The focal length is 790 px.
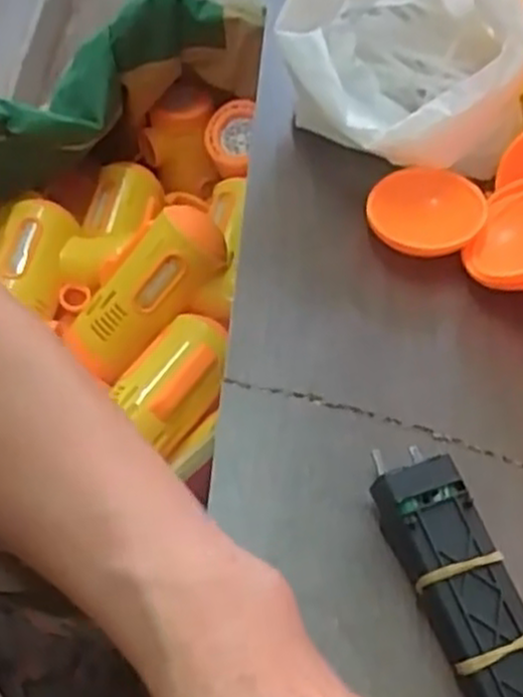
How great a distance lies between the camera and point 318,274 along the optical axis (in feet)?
1.235

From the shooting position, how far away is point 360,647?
28.5 cm

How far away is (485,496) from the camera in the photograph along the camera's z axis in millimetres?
325

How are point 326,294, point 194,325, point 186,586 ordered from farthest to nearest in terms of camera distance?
point 194,325 → point 326,294 → point 186,586

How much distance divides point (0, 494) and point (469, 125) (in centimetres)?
27.0

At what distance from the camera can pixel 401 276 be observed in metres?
0.383

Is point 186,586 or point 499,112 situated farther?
point 499,112

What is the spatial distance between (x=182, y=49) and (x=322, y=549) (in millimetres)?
470

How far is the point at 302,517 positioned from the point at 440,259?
148 mm

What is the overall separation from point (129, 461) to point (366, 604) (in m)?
0.108

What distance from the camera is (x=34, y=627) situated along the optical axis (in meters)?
0.419

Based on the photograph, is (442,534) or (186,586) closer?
(186,586)

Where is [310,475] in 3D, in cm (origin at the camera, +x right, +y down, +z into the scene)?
(2.0, 5.3, 32.3)

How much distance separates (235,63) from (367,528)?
46.8 cm

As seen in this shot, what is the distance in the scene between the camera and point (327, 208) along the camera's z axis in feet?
1.325

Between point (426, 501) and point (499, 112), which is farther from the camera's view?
point (499, 112)

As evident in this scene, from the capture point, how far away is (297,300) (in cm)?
36.7

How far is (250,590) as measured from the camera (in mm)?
232

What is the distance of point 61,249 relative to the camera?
2.083ft

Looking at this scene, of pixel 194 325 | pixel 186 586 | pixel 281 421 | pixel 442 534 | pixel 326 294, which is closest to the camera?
pixel 186 586

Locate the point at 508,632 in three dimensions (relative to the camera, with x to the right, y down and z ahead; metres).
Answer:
(0.088, 0.101, 0.270)

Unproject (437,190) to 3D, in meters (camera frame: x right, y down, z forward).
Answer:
(0.085, -0.074, 0.393)

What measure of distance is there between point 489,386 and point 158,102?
1.446 ft
